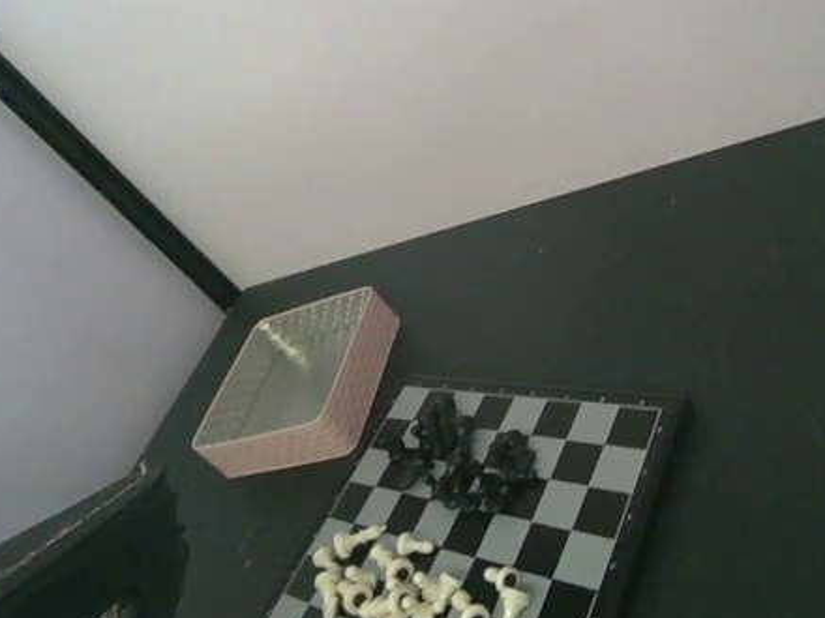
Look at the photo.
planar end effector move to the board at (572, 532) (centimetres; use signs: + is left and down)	(-3.5, +28.8)
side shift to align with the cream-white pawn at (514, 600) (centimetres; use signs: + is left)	+0.1
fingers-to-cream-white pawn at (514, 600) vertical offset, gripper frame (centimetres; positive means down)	+30.4
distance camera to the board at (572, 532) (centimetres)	46.2
